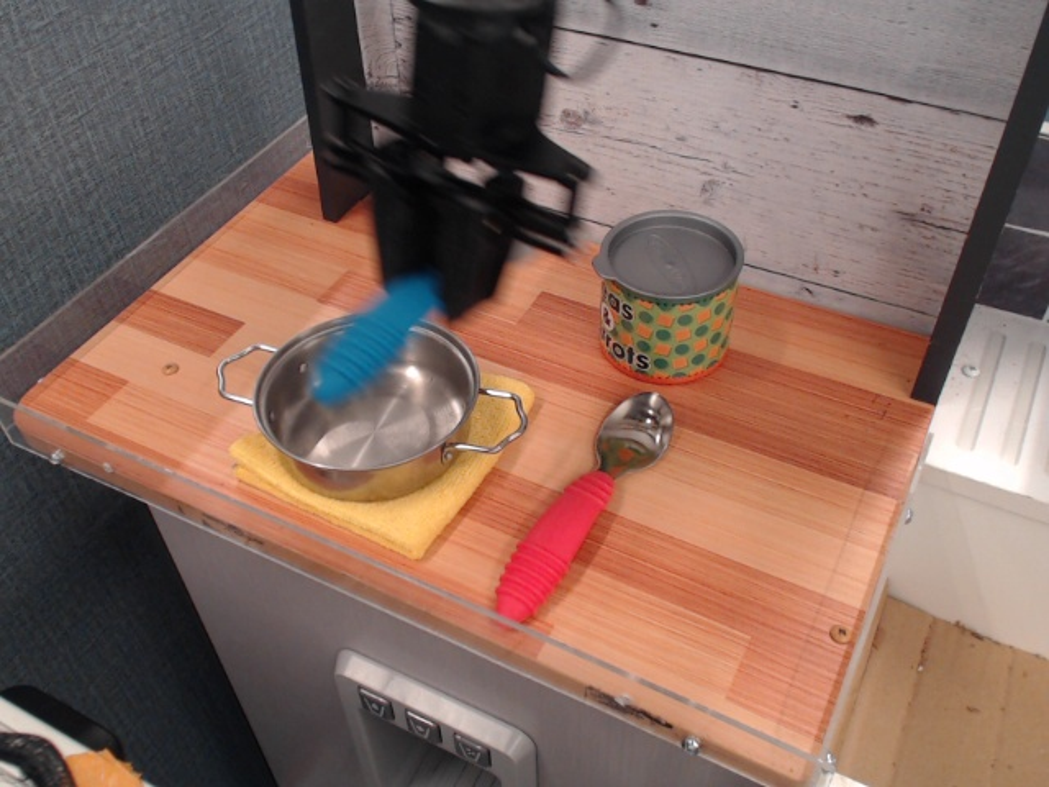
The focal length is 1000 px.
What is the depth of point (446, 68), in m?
0.312
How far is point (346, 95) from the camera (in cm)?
34.6
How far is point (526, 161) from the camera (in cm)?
32.0
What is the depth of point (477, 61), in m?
0.306
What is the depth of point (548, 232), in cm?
32.9
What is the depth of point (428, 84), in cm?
31.8
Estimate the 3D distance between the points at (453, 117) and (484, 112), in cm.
1.1
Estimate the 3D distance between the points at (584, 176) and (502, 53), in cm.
4.6
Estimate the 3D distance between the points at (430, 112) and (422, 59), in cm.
1.6
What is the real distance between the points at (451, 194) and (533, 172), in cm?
3.7
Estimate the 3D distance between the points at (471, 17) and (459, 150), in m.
0.044
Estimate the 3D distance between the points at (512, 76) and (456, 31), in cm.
2.6
